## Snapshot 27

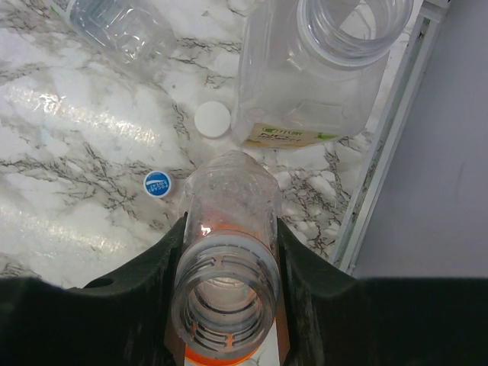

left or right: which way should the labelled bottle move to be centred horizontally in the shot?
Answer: Right
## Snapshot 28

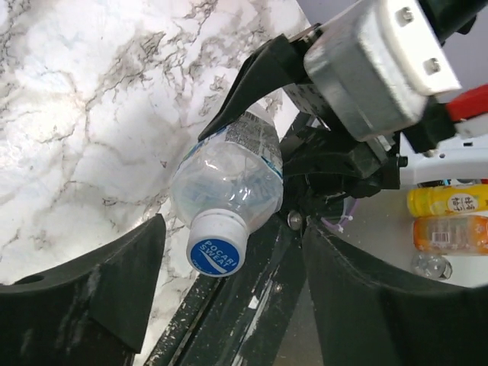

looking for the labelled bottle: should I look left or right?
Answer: Right
